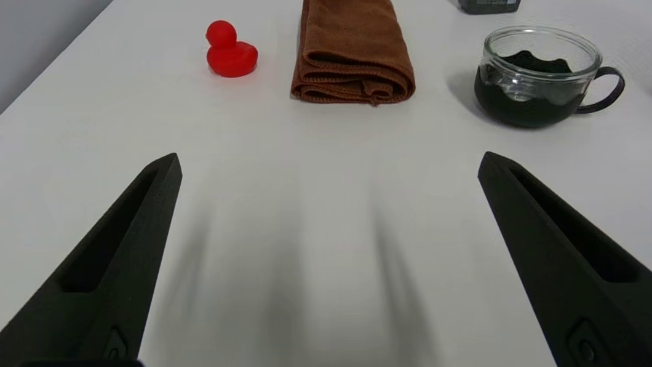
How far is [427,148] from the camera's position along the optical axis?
28.7 cm

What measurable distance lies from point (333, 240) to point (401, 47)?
7.88 inches

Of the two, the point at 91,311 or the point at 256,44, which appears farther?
the point at 256,44

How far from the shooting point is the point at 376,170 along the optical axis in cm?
26.9

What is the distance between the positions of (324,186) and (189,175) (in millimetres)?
92

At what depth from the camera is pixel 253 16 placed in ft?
1.55

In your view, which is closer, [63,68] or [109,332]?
[109,332]

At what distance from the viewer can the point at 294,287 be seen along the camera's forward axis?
20.2cm

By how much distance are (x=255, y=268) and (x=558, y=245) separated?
15.5 centimetres

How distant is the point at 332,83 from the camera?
32.9 cm

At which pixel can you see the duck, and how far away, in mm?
(231, 50), 353 mm

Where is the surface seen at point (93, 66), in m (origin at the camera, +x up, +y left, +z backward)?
(0.117, 0.232, -0.381)

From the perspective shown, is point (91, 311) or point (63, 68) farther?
point (63, 68)

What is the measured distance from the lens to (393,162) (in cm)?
27.5

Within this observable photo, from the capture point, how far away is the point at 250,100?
33.3 centimetres

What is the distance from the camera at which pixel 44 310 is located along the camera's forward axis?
66mm

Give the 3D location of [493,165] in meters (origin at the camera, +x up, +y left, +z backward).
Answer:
(0.005, -0.048, -0.116)

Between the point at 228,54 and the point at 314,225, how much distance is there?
0.20 metres
